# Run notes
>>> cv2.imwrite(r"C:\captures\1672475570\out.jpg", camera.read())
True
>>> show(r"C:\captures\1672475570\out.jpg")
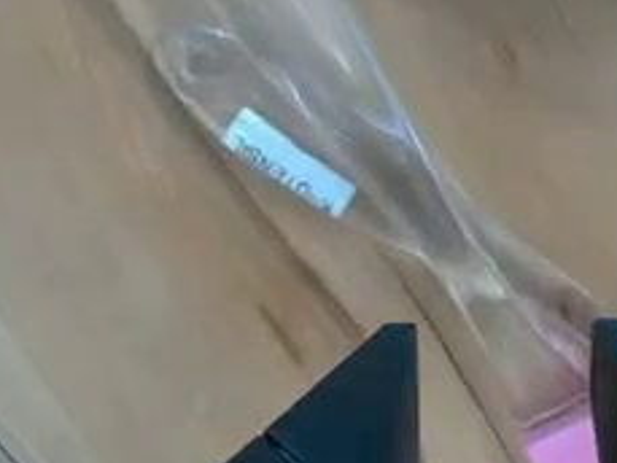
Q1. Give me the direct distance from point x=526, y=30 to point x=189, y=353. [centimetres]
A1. ~8 centimetres

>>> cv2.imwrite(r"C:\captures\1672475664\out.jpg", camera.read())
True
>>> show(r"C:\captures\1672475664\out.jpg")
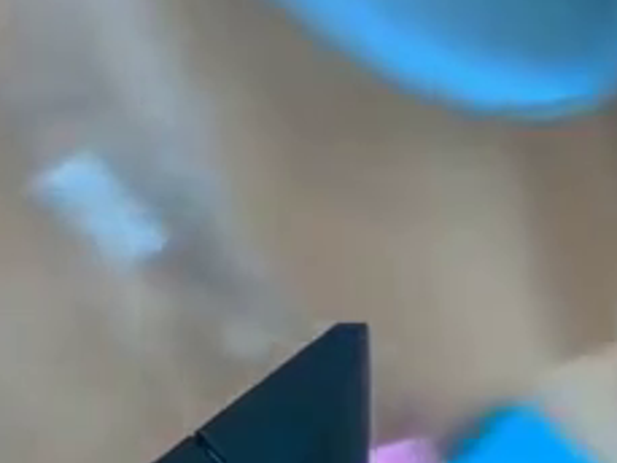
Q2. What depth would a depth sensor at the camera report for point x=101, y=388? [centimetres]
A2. ~18 centimetres

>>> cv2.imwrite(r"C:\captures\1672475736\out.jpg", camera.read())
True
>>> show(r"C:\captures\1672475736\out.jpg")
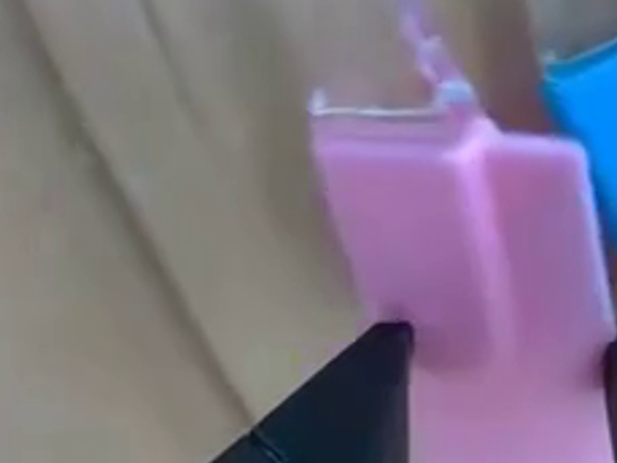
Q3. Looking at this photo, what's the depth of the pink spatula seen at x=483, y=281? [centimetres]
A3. ~10 centimetres

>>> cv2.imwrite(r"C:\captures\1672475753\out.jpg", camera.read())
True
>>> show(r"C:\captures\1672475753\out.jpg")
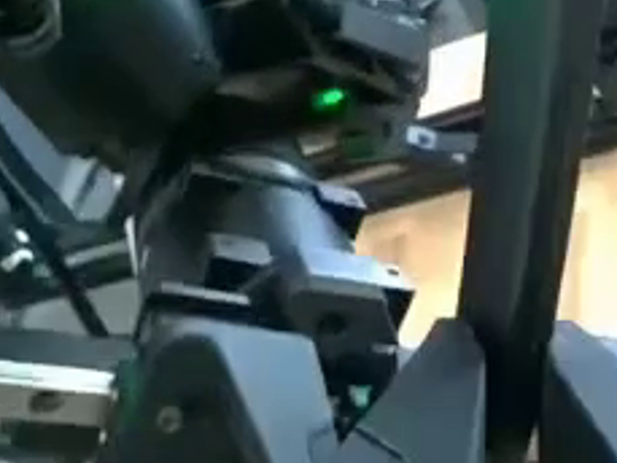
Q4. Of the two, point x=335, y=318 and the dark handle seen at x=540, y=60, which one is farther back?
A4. Point x=335, y=318

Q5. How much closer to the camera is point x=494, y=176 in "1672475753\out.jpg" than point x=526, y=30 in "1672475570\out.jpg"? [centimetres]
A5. 5 centimetres

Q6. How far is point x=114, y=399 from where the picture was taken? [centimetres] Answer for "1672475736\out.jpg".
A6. ~13 centimetres

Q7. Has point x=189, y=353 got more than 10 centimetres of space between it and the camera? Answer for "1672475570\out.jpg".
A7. Yes

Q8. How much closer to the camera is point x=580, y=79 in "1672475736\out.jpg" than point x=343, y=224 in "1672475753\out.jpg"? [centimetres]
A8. 14 centimetres

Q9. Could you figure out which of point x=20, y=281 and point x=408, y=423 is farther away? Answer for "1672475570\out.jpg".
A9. Point x=20, y=281

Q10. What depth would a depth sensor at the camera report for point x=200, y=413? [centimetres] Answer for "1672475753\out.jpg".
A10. ~16 centimetres

